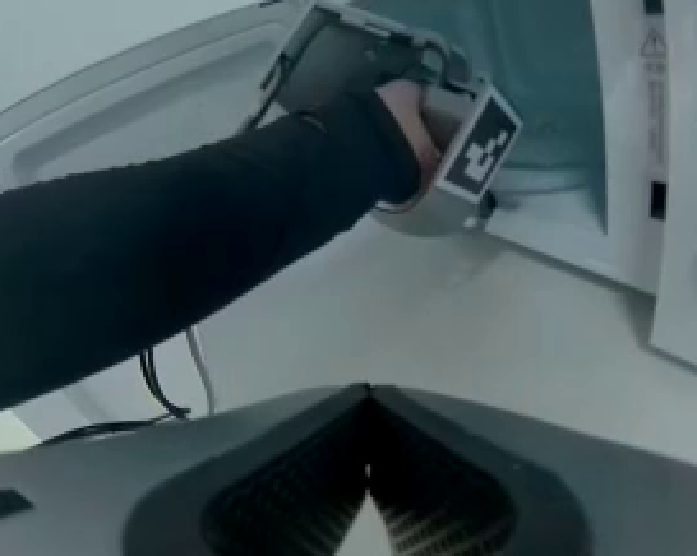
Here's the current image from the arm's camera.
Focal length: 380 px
Depth estimate for the point at <504, 42>, please. Answer in cm. A rough figure will do. -> About 40 cm.
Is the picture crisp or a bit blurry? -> A bit blurry.
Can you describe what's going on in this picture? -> An arm in a dark sleeve reaches across a pale surface with a hand inside a grey device bearing a black-and-white square marker, while dark gripper jaws show at the bottom edge.
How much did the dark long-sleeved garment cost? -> The photo doesn't give any way to tell what the garment cost.
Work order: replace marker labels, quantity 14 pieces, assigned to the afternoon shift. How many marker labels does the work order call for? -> 14 pieces.
Where along the depth axis is the point @ <575, 335>, counting from the camera in cm? A rough figure will do. -> About 21 cm.
